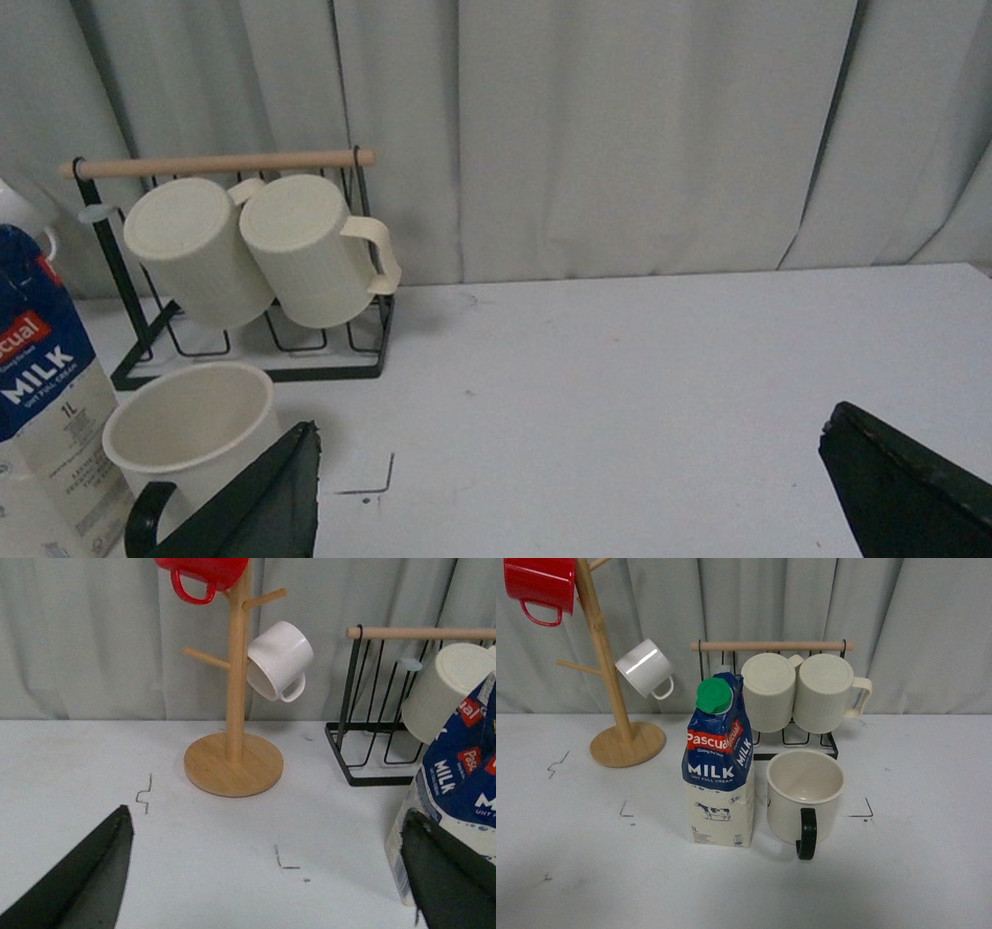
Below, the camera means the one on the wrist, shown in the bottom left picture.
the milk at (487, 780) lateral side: right
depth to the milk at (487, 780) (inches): 10.9
